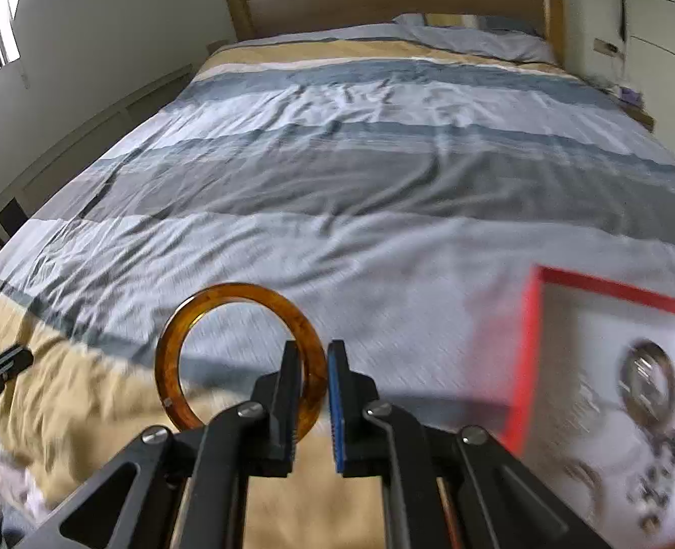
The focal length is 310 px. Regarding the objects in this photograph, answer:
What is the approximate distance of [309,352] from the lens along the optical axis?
0.11 meters

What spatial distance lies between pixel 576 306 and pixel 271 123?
22.74 inches

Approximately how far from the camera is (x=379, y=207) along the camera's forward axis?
0.32m

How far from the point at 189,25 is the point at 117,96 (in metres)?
0.73

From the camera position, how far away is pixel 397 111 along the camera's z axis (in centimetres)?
52.6

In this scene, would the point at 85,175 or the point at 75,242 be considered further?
the point at 85,175

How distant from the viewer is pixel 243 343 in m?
0.23

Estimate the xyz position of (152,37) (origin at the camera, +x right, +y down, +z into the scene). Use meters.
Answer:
(-1.086, -1.439, 1.207)

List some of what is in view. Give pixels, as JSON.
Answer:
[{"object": "amber bangle", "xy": [198, 326]}]

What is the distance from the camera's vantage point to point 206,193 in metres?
0.40

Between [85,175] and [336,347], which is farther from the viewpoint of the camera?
[85,175]

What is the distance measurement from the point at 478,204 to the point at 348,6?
1.56 meters

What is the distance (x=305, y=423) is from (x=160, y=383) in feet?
0.21

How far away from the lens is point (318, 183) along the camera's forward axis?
0.37 meters

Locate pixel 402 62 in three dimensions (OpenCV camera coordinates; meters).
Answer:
(0.232, -0.706, 0.855)

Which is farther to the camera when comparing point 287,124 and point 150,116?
point 150,116

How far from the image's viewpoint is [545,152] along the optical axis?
0.37 meters

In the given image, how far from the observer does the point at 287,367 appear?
0.10m
